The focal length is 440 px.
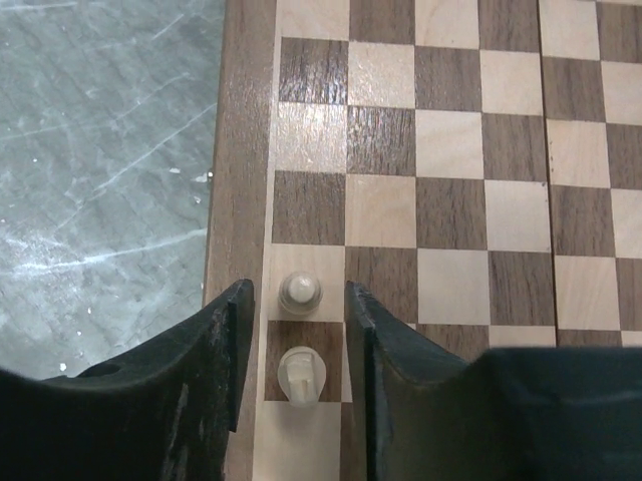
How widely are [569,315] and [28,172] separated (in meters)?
0.246

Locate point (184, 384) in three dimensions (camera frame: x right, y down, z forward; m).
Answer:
(-0.023, 0.024, 0.074)

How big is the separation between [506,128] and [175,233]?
15.5 cm

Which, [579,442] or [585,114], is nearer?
[579,442]

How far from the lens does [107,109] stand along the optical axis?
20.4 cm

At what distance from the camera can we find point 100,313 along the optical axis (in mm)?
190

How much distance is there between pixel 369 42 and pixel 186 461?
0.586 feet

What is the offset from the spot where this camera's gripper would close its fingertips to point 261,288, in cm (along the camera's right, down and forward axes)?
(-1.6, 0.1, 2.4)

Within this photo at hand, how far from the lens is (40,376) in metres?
0.184

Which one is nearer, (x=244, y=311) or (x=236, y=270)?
(x=244, y=311)

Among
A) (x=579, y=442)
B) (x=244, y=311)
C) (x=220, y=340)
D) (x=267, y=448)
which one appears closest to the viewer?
(x=579, y=442)

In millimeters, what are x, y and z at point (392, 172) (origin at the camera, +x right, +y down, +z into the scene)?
(30, -29, 184)

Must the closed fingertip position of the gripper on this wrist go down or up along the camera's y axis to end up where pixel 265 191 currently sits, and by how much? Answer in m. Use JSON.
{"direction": "up", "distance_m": 0.038}

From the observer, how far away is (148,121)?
0.672ft

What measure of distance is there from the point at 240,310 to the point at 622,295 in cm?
16.2

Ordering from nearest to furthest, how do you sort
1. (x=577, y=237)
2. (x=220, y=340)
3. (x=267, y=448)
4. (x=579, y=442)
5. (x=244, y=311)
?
(x=579, y=442) < (x=220, y=340) < (x=244, y=311) < (x=267, y=448) < (x=577, y=237)

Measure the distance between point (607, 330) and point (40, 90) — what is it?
0.275m

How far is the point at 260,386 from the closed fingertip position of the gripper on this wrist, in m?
0.045

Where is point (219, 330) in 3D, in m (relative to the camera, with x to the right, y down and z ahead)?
(-0.024, 0.021, 0.101)

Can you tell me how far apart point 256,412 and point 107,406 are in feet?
0.416

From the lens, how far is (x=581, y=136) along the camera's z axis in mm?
193

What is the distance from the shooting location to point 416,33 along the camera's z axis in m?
0.195

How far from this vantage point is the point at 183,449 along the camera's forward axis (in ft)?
0.239

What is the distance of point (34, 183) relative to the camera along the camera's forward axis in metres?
0.196

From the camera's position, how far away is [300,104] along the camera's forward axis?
0.186 metres

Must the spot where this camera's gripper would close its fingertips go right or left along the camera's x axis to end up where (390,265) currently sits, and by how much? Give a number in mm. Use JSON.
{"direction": "right", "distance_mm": 36}

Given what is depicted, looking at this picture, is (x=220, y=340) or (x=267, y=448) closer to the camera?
(x=220, y=340)
